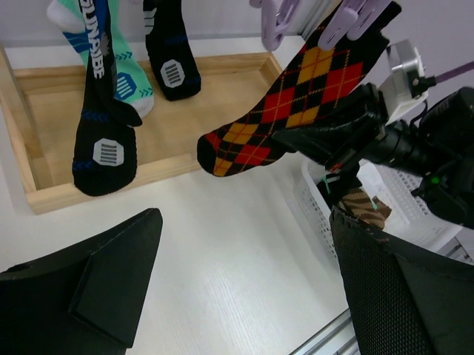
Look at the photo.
Suppose a light puff of air blows the peg slightly toward the camera's left. Do the peg and the black sock seen at x=107, y=141 end up further apart or closer together?
Answer: closer together
Hit the peg from its right side, as seen in the image: would it move toward the picture's middle?
Answer: yes
Scanning the photo from the right edge inward, does the black sock seen at x=107, y=141 show up earlier than the argyle sock seen at x=289, y=111?
Answer: no
If the black sock seen at x=107, y=141 were perfectly sharp in this shot, would any blur on the peg come from it being behind the focus or in front of the focus?
Answer: in front of the focus
